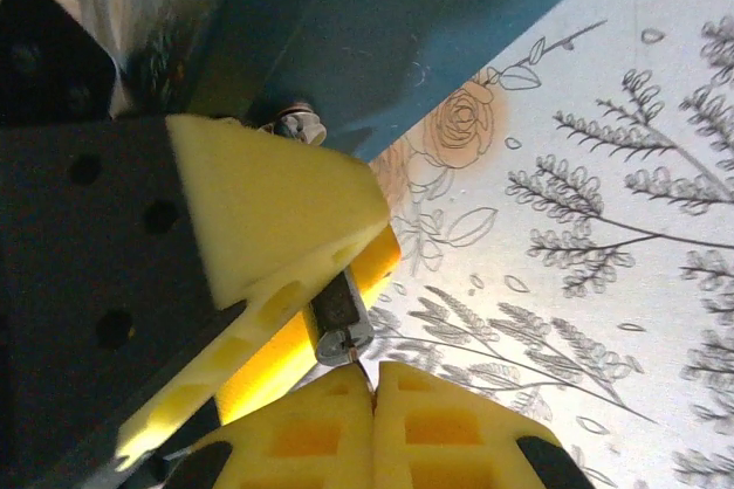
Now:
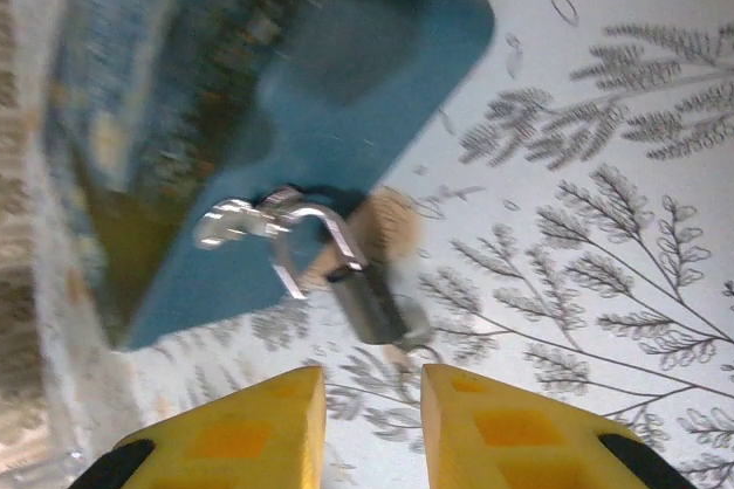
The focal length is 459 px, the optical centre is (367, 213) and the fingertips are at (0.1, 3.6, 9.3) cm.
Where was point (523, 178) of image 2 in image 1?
out of view
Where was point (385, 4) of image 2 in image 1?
out of view
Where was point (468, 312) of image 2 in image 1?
[584, 217]
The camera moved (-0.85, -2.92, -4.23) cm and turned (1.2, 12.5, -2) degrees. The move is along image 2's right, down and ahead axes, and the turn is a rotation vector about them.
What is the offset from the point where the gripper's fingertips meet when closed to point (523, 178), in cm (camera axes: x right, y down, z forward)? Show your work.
Same point in image 1: out of view, so can't triangulate
Estimated depth ≈ 14.0 cm
Right of the camera = (x - centre x) × depth / focal length = (523 - 367) × 14.0 / 459 = 4.8 cm
Down from the camera = (y - centre y) × depth / focal length = (178 - 213) × 14.0 / 459 = -1.1 cm
From the fingertips = (right, down, depth) - fingertips = (4.8, -1.1, 14.0) - (0.1, 3.6, 9.3) = (4.7, -4.7, 4.7) cm
Between the fingers? no
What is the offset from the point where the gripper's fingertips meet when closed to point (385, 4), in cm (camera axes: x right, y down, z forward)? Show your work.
Same point in image 1: out of view, so can't triangulate
Estimated depth ≈ 10.6 cm
Right of the camera = (x - centre x) × depth / focal length = (385 - 367) × 10.6 / 459 = 0.4 cm
Down from the camera = (y - centre y) × depth / focal length = (4 - 213) × 10.6 / 459 = -4.8 cm
From the fingertips = (right, down, depth) - fingertips = (0.4, -4.8, 10.6) - (0.1, 3.6, 9.3) = (0.3, -8.4, 1.3) cm
Between the fingers? no
